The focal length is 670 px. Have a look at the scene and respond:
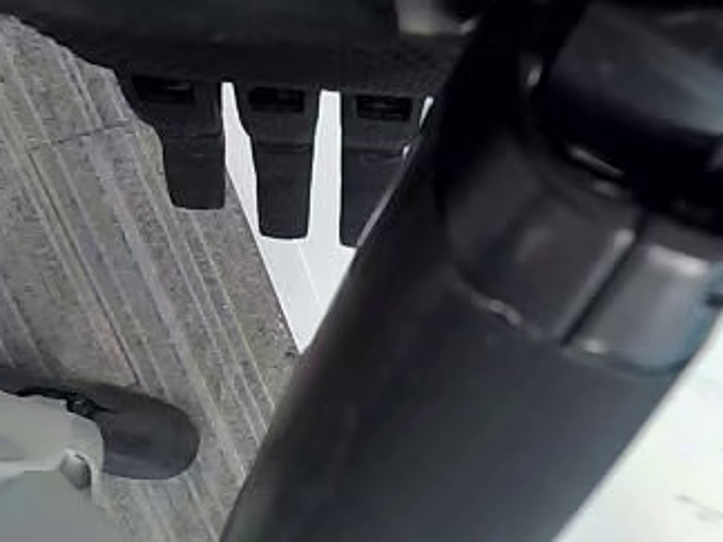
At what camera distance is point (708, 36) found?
0.164 feet

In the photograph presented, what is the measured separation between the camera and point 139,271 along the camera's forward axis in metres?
0.66

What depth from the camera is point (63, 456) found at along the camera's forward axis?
32.9 cm

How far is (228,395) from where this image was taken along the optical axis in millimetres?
710

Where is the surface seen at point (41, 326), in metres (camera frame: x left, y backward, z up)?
(0.288, -0.625, -0.050)

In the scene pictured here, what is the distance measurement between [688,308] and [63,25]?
6.9 cm

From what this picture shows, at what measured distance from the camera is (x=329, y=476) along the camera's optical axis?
0.226ft

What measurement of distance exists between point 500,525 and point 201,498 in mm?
691

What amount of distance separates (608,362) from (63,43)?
70 millimetres

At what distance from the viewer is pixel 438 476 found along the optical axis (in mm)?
63

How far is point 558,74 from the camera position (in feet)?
0.17

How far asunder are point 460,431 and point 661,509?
380 mm

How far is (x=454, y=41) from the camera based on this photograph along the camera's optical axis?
6.2 centimetres

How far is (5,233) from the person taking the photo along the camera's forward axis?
1.993 feet

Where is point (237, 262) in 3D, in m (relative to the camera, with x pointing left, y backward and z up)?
(0.130, -0.709, 0.009)

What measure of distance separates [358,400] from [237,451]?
0.69m

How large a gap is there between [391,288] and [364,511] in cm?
2.4

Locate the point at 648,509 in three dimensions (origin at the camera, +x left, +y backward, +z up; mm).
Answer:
(-167, -392, -139)
